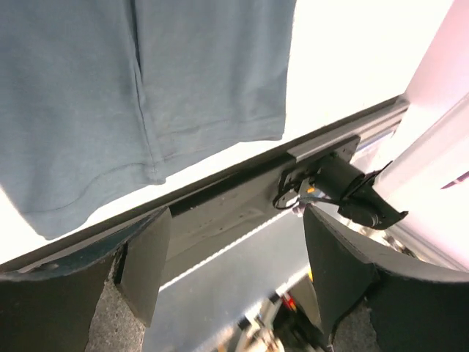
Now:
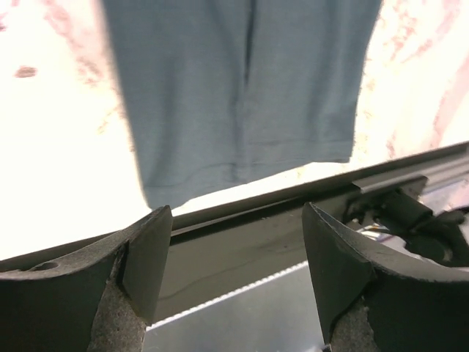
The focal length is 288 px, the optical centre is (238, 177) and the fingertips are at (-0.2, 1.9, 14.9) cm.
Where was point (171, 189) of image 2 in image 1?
[59, 212]
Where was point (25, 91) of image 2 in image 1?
out of view
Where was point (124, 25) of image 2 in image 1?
out of view
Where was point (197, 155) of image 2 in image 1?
[89, 162]
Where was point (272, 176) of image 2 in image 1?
[195, 165]
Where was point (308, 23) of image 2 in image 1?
out of view
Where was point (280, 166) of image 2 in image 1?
[203, 153]
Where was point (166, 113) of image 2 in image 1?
[26, 120]
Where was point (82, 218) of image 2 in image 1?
out of view
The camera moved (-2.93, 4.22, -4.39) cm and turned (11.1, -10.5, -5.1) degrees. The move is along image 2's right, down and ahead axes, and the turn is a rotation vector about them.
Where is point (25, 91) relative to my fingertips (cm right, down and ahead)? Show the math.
Same point in image 1: out of view, so can't triangulate
Depth by eye ≈ 17.5 cm
Right of the camera ≈ -13.2 cm
Down from the camera ≈ -5.3 cm
Offset = (right, down, depth) - fingertips = (-13.2, -5.3, 17.5) - (-0.2, 1.9, 14.9) = (-13.0, -7.2, 2.6) cm
Between the fingers? no
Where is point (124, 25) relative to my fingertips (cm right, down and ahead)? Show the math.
Same point in image 1: out of view, so can't triangulate
Depth by eye ≈ 18.3 cm
Right of the camera ≈ -7.3 cm
Down from the camera ≈ -9.8 cm
Offset = (right, down, depth) - fingertips = (-7.3, -9.8, 18.3) - (-0.2, 1.9, 14.9) = (-7.1, -11.7, 3.4) cm
Between the fingers? no
